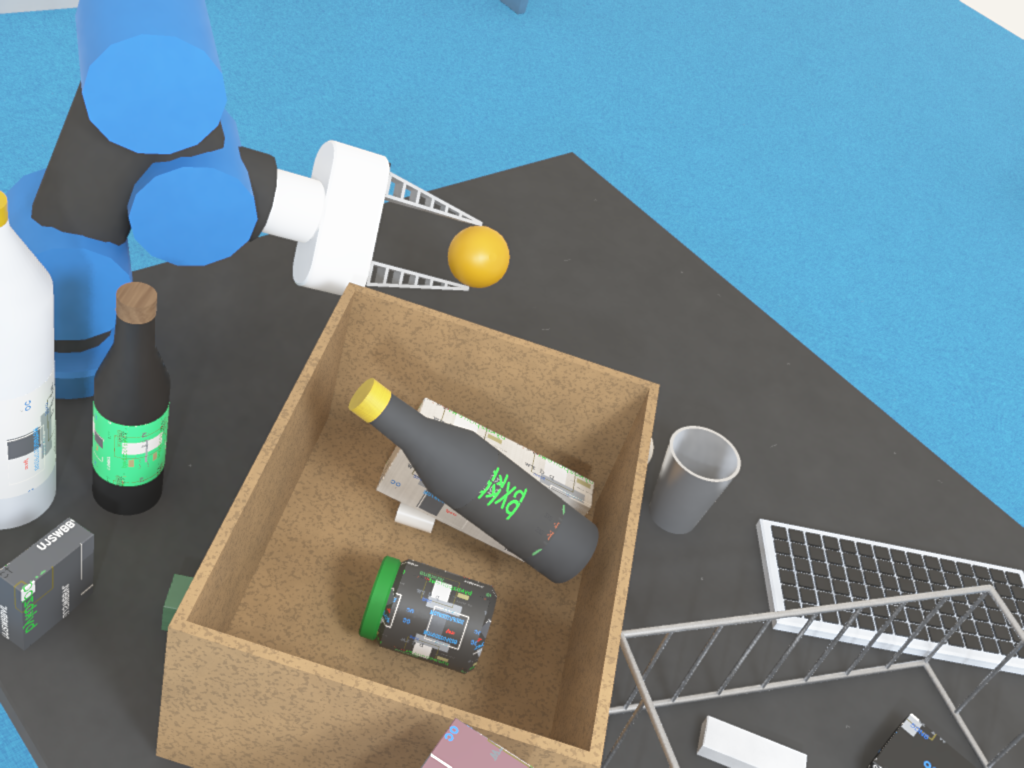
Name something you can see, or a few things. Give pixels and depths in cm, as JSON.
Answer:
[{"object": "cup", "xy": [687, 489], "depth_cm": 112.7}, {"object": "cylinder", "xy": [414, 518], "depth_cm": 108.3}]

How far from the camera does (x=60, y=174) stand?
98.8cm

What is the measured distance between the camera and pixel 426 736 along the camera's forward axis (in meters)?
0.792

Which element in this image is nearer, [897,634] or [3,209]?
[3,209]

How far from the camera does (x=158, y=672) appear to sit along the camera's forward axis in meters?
0.930

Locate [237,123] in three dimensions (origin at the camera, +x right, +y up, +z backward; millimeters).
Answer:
(-694, 658, -2952)

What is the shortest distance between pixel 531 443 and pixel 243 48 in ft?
7.941

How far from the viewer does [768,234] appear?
321.4 centimetres

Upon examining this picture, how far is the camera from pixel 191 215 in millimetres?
1020

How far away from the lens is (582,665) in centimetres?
92.9

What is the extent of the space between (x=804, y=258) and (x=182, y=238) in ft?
7.894

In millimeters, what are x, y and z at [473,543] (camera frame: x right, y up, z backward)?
(-36, -150, -1102)

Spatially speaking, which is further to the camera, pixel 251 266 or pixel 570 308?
pixel 570 308

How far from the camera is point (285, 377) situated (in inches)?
47.27

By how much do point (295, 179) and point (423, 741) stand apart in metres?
0.545

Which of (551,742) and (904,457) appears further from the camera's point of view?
(904,457)

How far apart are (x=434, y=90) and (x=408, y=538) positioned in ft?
7.999

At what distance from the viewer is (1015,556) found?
4.220ft
